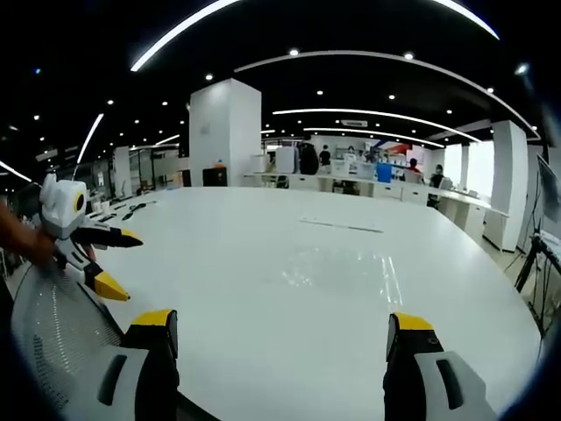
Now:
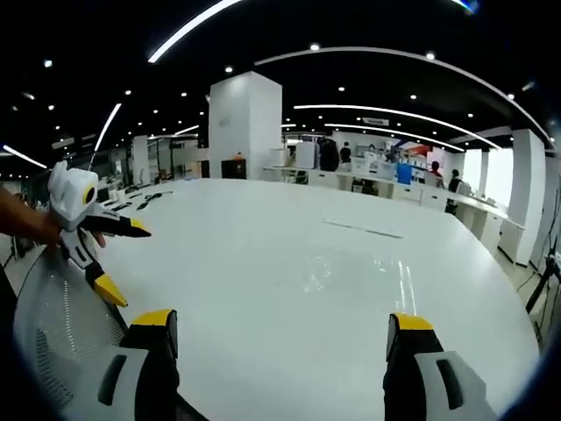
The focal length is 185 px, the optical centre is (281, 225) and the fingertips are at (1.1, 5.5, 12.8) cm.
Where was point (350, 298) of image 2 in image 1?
[336, 291]
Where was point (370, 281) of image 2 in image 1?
[356, 276]
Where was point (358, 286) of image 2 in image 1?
[344, 279]
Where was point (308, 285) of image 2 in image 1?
[296, 282]
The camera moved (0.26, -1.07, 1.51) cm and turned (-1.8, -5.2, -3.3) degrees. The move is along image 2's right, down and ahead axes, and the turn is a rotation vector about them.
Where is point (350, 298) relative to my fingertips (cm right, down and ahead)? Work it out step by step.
Match in image 1: (336, 291)
Lens distortion: small
Corrected for the turn = (336, 291) rotated by (1.8, 5.2, 3.3) degrees = (350, 290)
Parallax in y = 290 - 298 = -8 px, too small to triangulate
Depth ≈ 28.0 cm
Right of the camera ≈ 11.7 cm
Down from the camera ≈ 12.4 cm
From the fingertips = (right, down, depth) - fingertips = (11.7, 12.4, 28.0) - (1.1, 5.5, 12.8) = (10.6, 6.9, 15.2) cm
If I closed now, would that point be between the fingertips? no
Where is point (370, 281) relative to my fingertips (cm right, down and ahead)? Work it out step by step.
Match in image 1: (356, 276)
Lens distortion: too large to triangulate
Depth ≈ 31.7 cm
Right of the camera ≈ 17.3 cm
Down from the camera ≈ 10.9 cm
From the fingertips = (right, down, depth) - fingertips = (17.3, 10.9, 31.7) - (1.1, 5.5, 12.8) = (16.2, 5.4, 18.9) cm
If I closed now, would that point be between the fingertips? no
